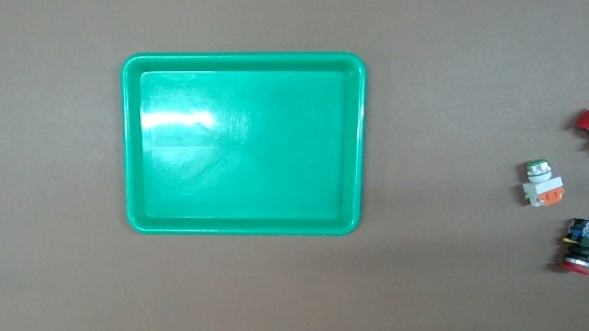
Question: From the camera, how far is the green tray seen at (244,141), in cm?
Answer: 60.9 cm.

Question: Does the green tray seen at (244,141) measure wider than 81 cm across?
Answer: No.

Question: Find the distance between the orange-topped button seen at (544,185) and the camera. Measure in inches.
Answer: 23.0 in.

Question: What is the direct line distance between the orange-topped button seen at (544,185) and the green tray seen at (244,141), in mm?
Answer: 429 mm.

